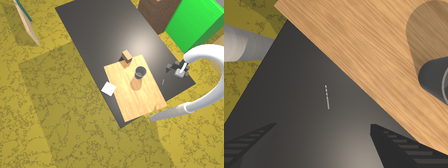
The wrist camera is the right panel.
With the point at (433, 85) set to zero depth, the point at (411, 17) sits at 48 millimeters.
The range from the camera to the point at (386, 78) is 335 millimeters.
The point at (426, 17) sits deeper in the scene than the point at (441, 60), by 45 millimeters.
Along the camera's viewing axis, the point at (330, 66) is 330 millimeters out.
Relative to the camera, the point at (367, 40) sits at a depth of 323 millimeters.
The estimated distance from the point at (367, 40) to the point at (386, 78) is 82 millimeters.
